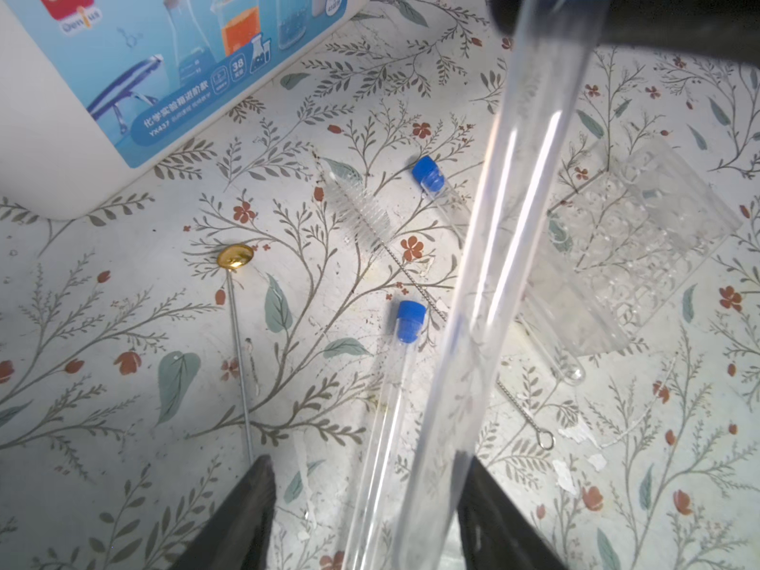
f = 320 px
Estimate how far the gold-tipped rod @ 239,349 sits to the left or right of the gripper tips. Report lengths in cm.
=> left by 6.4 centimeters
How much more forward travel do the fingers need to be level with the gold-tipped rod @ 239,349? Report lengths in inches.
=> 3.1 inches
